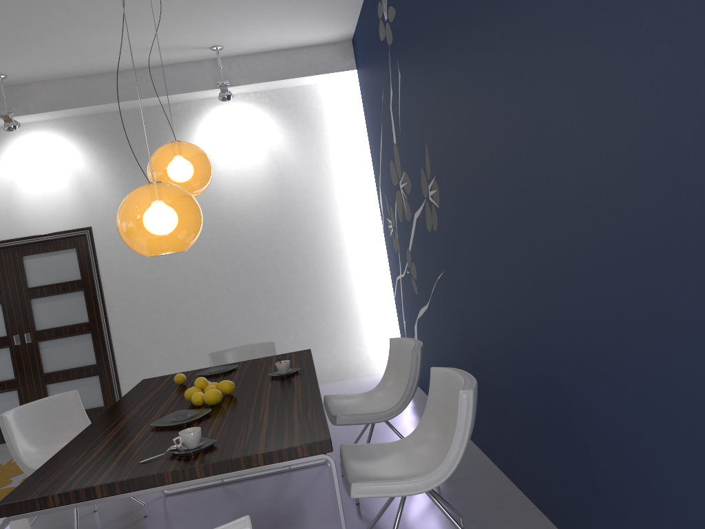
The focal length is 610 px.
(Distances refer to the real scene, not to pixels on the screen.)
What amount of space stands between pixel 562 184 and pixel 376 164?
398 cm

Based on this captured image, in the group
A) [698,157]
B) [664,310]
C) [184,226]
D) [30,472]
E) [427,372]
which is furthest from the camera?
[427,372]

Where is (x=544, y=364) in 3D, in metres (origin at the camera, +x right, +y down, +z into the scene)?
(0.82, 0.43, 2.63)

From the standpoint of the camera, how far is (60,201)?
20.6 ft

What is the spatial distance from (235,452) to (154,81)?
4901mm

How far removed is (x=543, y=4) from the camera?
6.87ft

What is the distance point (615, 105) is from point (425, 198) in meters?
2.51

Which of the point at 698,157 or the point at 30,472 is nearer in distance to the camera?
the point at 698,157

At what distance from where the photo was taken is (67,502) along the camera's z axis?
6.67ft

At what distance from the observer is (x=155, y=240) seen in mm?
2493

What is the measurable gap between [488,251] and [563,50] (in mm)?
1268

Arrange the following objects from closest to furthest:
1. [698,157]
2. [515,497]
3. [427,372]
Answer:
[698,157] < [515,497] < [427,372]

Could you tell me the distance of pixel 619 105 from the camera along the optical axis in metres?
1.74

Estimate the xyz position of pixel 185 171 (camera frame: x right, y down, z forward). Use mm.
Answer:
(-898, -502, 3284)

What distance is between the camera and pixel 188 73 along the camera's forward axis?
6115 millimetres

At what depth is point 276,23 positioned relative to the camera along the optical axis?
548 centimetres

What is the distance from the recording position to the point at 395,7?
4189mm

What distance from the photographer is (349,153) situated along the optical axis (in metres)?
6.59

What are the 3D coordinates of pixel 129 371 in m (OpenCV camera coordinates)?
(-2.33, 1.12, 6.39)

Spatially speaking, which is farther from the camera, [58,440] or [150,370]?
[150,370]

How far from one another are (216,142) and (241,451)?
15.9 feet

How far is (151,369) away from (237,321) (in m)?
1.02

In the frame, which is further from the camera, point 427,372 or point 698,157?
point 427,372
